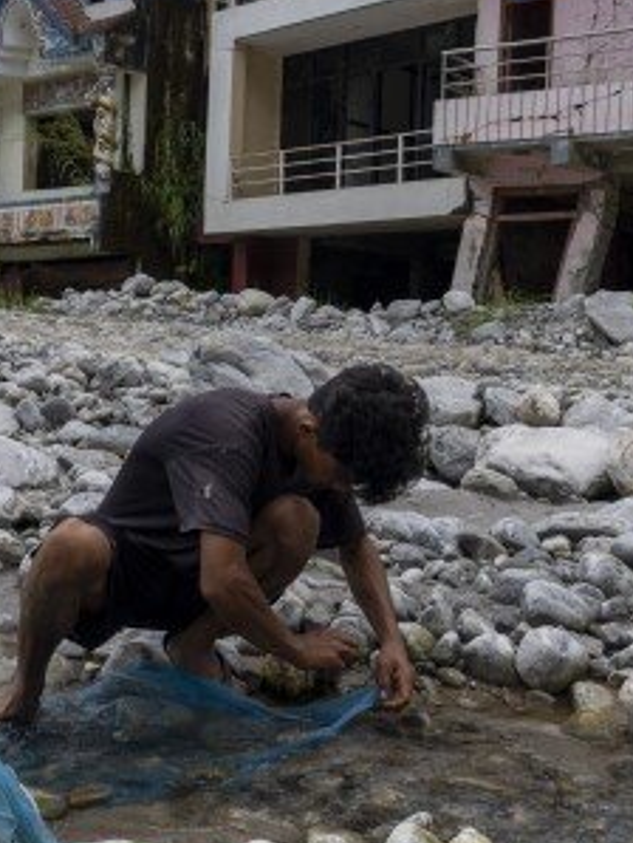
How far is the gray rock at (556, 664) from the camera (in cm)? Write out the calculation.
Edges: (514, 660), (590, 660)
True size ≈ 21.1 cm
Size in pixels = 590 - 514 = 76 px
Focal length ≈ 1240 px
Distance from the camera = focal length × true size / size in pixels = 1240 × 21.1 / 76 = 344.3 cm
